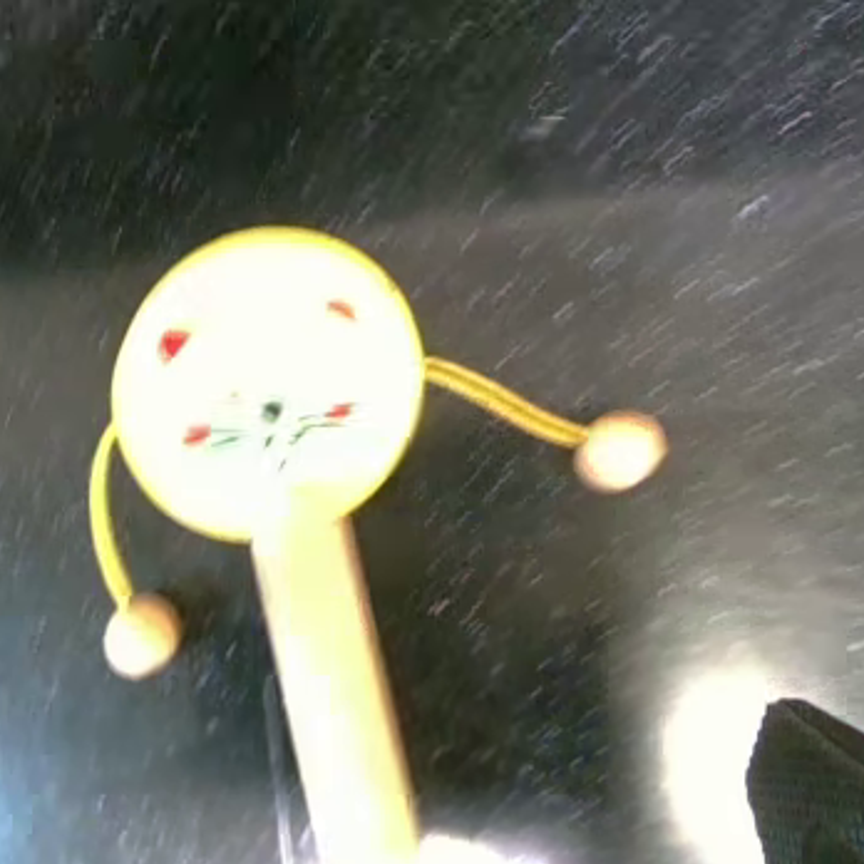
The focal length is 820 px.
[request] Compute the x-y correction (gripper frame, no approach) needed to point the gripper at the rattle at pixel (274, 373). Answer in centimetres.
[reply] 1.4cm to the left, 2.8cm up.
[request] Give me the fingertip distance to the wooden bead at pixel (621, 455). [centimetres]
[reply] ~5.8cm.
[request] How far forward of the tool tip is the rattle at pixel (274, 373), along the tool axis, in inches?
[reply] ~1.5in.
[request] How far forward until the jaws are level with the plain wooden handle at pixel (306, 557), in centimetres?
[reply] ~2.2cm.
